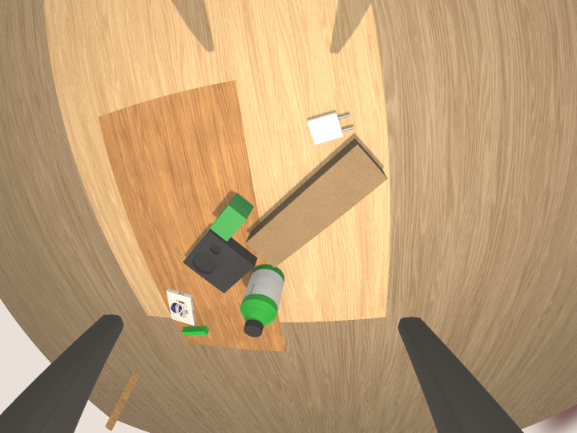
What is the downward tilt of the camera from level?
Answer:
61°
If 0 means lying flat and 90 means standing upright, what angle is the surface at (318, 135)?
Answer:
0°
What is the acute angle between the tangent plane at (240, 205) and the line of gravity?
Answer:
0°
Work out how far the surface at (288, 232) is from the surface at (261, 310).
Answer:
13 cm
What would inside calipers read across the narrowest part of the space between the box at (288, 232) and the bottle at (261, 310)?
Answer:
3 cm
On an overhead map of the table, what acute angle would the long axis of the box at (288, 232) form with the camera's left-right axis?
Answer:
46°
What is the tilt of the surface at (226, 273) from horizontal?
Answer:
0°
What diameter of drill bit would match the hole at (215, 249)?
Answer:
2 cm
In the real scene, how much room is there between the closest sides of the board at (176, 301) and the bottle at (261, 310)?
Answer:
17 cm
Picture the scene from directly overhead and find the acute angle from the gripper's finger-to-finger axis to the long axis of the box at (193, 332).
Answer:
18°
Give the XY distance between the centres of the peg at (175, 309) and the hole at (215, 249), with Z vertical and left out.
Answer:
24 cm
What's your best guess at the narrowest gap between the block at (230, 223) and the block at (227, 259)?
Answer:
2 cm
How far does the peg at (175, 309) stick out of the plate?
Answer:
1 cm
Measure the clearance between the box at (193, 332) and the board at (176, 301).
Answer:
1 cm
